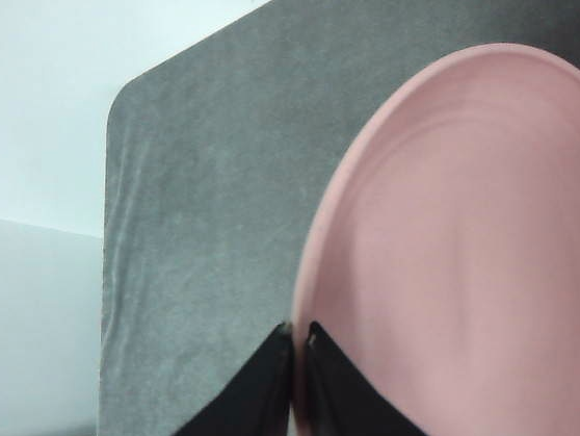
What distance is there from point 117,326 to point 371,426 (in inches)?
22.95

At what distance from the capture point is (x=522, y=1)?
1.227ft

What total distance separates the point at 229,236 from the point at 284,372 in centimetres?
42.2

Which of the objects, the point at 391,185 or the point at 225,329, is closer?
the point at 391,185

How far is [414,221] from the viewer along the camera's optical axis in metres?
0.178

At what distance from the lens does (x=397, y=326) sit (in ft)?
0.552

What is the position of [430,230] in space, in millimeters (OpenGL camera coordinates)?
(54, -5, -181)

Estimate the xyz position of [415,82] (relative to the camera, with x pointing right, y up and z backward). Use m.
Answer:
(0.042, 0.046, -0.160)

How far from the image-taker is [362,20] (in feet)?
1.521

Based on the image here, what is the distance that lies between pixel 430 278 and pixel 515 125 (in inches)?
2.99

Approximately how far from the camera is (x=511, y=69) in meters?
0.183

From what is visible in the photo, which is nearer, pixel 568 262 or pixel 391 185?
pixel 391 185

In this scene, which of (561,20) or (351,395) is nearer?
(351,395)

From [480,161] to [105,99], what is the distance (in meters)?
0.632

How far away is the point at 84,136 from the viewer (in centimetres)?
79.2

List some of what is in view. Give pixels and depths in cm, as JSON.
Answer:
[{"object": "dark grey table mat", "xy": [199, 236], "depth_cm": 54.4}]

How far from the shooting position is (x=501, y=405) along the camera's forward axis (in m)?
0.187

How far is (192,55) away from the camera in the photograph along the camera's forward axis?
24.21 inches
